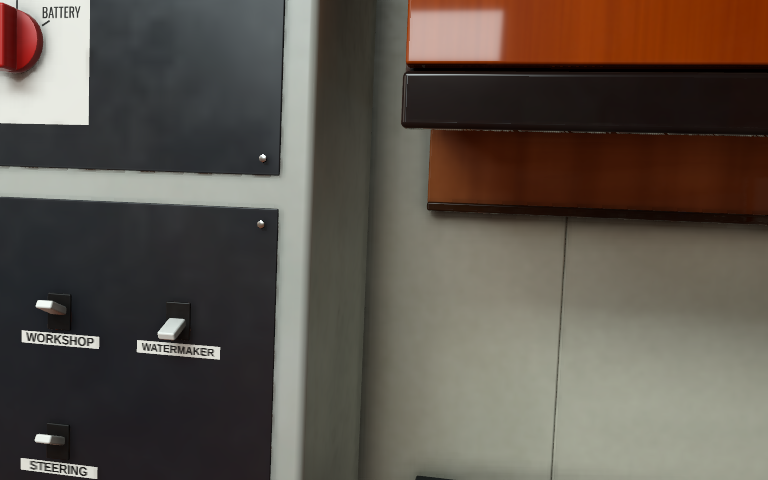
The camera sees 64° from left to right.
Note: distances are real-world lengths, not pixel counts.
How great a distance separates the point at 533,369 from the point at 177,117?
1.763 feet

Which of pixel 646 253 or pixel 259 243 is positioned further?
pixel 646 253

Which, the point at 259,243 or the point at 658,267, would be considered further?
the point at 658,267

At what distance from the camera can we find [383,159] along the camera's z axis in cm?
82.4

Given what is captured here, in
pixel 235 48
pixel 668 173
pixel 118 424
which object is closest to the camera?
pixel 235 48

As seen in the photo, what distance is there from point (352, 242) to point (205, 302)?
215 mm

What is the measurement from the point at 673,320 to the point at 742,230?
0.138 meters

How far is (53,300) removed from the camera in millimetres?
597

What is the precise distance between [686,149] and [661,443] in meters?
0.373

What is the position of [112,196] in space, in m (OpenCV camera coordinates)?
(-0.261, -0.042, 0.587)

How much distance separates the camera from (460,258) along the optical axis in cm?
81.3

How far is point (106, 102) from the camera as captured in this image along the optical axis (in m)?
0.580

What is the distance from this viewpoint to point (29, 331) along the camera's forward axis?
60.6cm

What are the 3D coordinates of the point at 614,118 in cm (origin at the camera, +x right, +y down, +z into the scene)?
(18.8, -9.9, 49.8)

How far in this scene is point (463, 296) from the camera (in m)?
0.815

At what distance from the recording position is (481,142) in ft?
2.563

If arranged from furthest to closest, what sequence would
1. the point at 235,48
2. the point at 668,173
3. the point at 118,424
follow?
the point at 668,173 → the point at 118,424 → the point at 235,48

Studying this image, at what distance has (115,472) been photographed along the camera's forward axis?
598mm

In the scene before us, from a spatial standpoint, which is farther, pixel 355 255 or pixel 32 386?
pixel 355 255

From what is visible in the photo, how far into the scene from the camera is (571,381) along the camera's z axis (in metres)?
0.797

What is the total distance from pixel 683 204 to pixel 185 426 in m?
0.620

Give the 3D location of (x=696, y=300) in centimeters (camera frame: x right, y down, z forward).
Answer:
(39.3, 7.6, 76.6)

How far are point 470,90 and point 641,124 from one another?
0.463 ft
